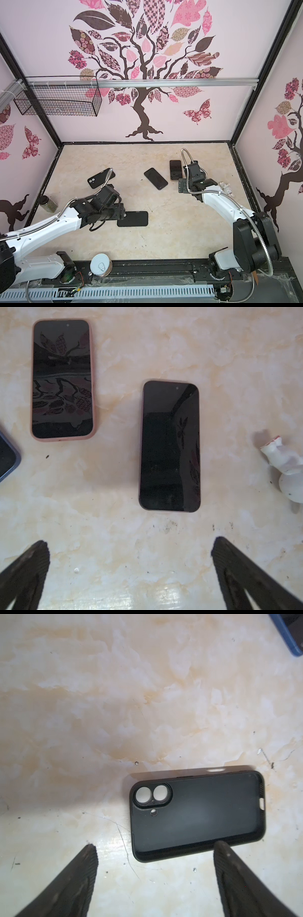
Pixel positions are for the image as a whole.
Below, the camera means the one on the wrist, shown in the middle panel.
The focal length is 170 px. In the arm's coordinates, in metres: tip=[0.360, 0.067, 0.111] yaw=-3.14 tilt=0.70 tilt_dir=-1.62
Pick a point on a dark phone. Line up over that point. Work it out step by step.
Dark phone: at (170, 446)
Spot straight below the gripper: (124, 520)
Offset right in the image ≈ 0.054 m
Offset up in the image ≈ 0.079 m
Image right, in the arm's axes = (cos(yaw), sin(yaw)) = (cos(-3.14), sin(-3.14)) = (-1.000, -0.002)
Image up, in the arm's axes = (-sin(yaw), cos(yaw)) = (0.002, -1.000)
Move = offset right × image right + offset up × image up = 0.054 × (-1.000, -0.002) + 0.079 × (0.002, -1.000) = (-0.054, -0.079) m
New position = tip + move = (0.360, 0.067) + (-0.054, -0.079) = (0.306, -0.012) m
Length of the move = √((-0.054)² + (-0.079)²) = 0.096 m
Already lined up (within 0.02 m)? 0.096 ≥ 0.02, so no
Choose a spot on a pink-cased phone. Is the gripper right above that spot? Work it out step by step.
Pink-cased phone: at (62, 379)
Spot straight below the gripper: (124, 520)
Offset right in the image ≈ -0.075 m
Offset up in the image ≈ 0.155 m
Image right, in the arm's axes = (cos(yaw), sin(yaw)) = (cos(-3.14), sin(-3.14)) = (-1.000, -0.002)
Image up, in the arm's axes = (-sin(yaw), cos(yaw)) = (0.002, -1.000)
Move = offset right × image right + offset up × image up = -0.075 × (-1.000, -0.002) + 0.155 × (0.002, -1.000) = (0.075, -0.155) m
New position = tip + move = (0.360, 0.067) + (0.075, -0.155) = (0.435, -0.088) m
Length of the move = √(0.075² + (-0.155)²) = 0.172 m
Lined up (within 0.02 m)? 0.172 ≥ 0.02, so no
